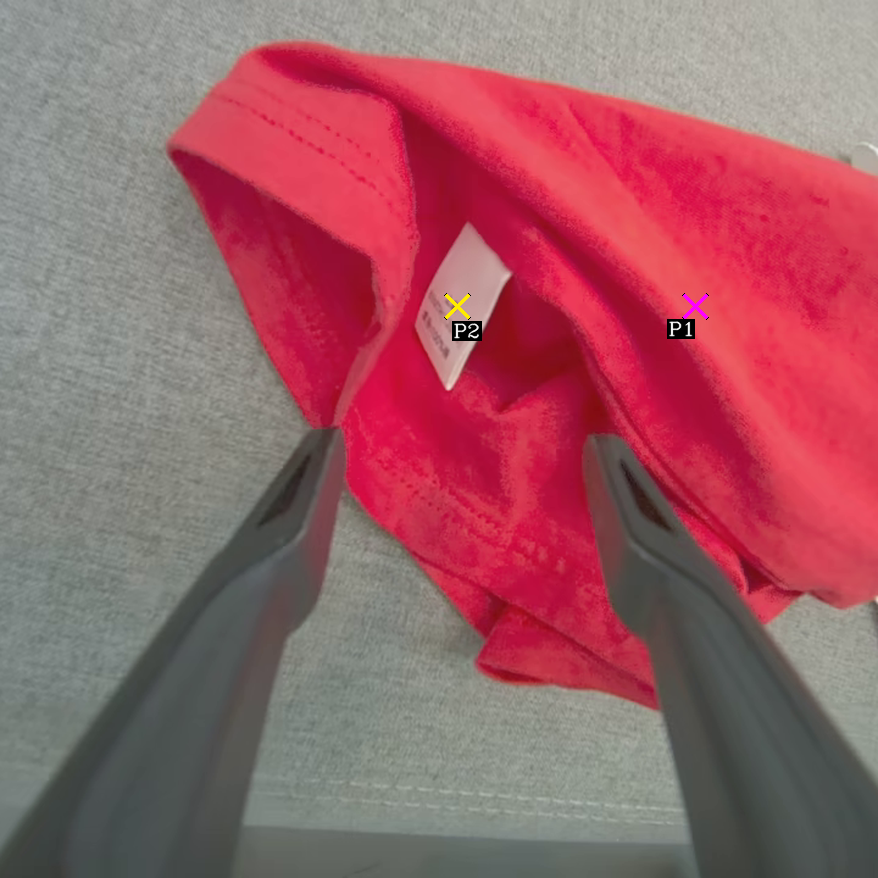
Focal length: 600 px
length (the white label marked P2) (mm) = 28
